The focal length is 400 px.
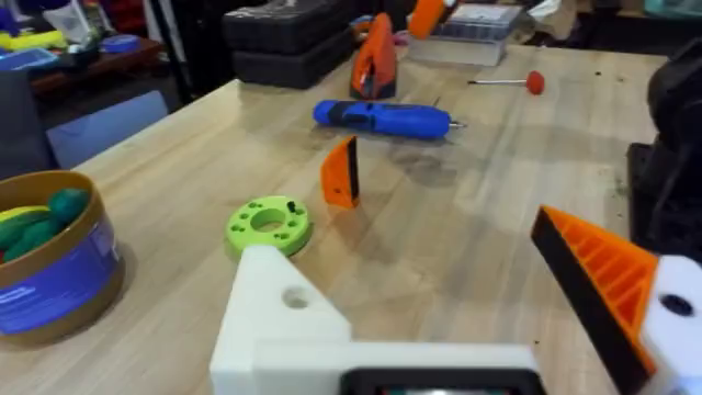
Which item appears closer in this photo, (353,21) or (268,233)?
(268,233)

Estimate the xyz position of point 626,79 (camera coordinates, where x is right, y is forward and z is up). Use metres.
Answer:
(0.482, 0.690, 0.211)

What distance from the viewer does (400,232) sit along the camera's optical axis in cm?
42.4

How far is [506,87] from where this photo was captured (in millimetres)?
701

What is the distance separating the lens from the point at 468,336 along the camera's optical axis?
322 millimetres

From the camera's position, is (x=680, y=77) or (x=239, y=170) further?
(x=239, y=170)

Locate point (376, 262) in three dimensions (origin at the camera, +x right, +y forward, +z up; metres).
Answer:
(0.028, 0.392, -0.060)

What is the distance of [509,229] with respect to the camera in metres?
0.42

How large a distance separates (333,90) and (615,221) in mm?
497

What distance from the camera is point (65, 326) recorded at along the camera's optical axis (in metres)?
0.34

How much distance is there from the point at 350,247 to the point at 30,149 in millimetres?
1038

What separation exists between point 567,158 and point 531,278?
226 mm

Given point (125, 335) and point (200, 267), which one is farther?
point (200, 267)

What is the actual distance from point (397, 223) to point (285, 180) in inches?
6.49

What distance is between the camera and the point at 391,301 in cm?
35.5

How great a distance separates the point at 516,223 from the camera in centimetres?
42.3

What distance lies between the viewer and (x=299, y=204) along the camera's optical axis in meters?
0.44
